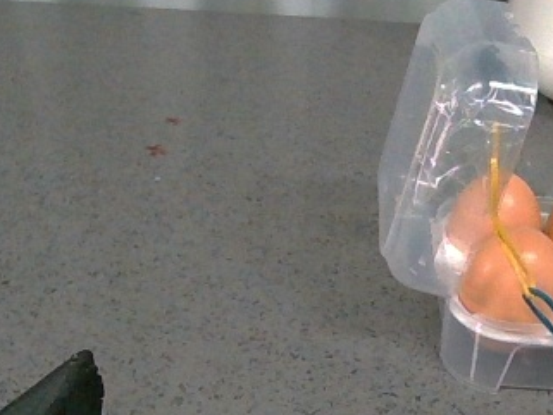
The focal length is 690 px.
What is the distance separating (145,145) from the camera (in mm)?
462

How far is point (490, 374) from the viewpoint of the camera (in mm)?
262

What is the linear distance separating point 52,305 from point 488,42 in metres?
0.218

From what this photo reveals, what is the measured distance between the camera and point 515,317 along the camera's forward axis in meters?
0.249

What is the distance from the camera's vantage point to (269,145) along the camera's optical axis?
46.2 cm

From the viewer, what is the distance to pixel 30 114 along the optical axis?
501mm

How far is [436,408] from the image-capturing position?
0.259 meters

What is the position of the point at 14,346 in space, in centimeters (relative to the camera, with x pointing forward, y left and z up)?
(28.9, 10.8, -5.8)

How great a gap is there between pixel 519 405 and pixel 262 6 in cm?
57.8

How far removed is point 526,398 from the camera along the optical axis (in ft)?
0.863

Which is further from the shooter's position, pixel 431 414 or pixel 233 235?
pixel 233 235

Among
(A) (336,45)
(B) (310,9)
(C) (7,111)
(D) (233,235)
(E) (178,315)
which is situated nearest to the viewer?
(E) (178,315)

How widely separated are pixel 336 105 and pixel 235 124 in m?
0.084

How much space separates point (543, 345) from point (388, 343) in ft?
0.221

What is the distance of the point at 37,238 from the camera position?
362mm

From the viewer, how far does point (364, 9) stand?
739mm

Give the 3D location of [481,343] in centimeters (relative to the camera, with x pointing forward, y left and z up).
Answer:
(25.5, -7.8, -5.2)

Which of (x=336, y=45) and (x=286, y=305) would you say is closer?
(x=286, y=305)

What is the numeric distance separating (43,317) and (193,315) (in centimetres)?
6.5

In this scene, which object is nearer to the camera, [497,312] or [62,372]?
[62,372]

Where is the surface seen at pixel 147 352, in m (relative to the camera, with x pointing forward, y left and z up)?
(0.287, 0.053, -0.060)

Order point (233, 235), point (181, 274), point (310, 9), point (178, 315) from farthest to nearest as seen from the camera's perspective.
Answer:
point (310, 9)
point (233, 235)
point (181, 274)
point (178, 315)

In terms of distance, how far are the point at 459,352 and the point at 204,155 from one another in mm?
235
